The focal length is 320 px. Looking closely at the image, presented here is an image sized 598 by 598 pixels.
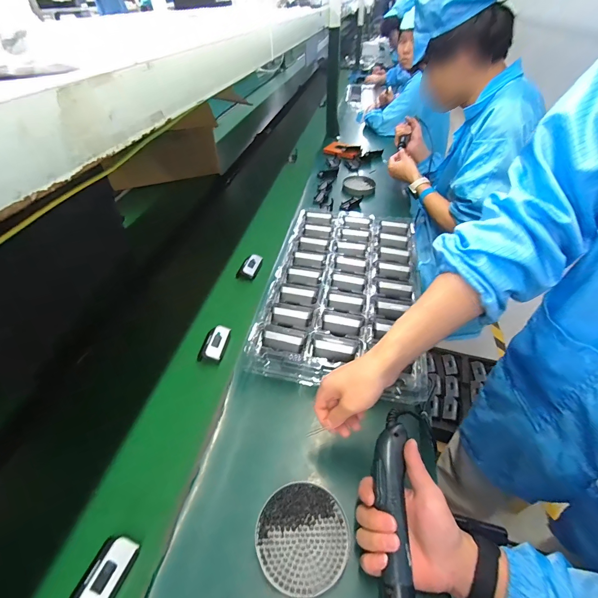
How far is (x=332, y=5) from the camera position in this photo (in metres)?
1.187

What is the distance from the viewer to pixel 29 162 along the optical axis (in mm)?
182

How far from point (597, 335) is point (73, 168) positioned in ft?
1.627

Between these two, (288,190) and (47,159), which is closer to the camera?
(47,159)

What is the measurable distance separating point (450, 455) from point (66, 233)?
0.997 metres

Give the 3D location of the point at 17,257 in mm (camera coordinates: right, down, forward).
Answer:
(-533, -80, 606)

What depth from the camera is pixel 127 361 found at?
0.756m

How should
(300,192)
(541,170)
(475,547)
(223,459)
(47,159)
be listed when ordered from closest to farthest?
(47,159), (541,170), (475,547), (223,459), (300,192)

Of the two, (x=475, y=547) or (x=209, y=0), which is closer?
(x=475, y=547)

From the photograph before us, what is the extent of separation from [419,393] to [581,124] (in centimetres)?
38.6

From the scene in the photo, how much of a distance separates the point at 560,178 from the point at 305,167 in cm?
104.1

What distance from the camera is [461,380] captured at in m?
1.026

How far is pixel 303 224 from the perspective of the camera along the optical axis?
791mm

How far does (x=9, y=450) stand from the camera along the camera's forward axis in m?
0.507

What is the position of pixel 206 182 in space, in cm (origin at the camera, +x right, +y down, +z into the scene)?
(-35.3, -44.7, 122.1)

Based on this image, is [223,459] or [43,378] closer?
[223,459]

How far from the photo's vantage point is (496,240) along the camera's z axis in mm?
337

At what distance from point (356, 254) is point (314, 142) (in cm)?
89.7

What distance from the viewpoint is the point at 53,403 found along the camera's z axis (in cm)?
59.7

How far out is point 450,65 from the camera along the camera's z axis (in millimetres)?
813

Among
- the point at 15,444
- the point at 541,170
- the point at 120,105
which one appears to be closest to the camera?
the point at 120,105

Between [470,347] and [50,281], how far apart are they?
167.6 cm

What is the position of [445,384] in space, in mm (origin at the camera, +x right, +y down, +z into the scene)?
(463, 271, 1012)
